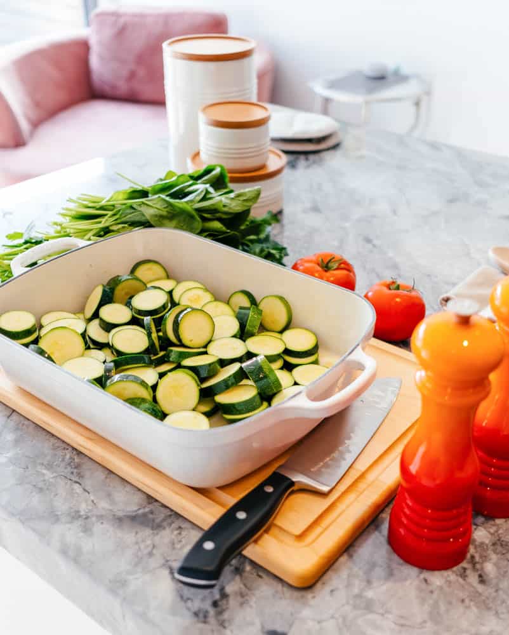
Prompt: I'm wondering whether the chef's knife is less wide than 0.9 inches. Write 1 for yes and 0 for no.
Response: 0

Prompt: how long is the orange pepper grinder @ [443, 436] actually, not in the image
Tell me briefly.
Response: Maybe 8.9 inches.

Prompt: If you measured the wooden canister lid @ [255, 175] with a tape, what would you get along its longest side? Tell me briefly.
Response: Roughly 4.8 inches.

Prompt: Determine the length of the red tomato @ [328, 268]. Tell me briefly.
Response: close to 2.8 inches

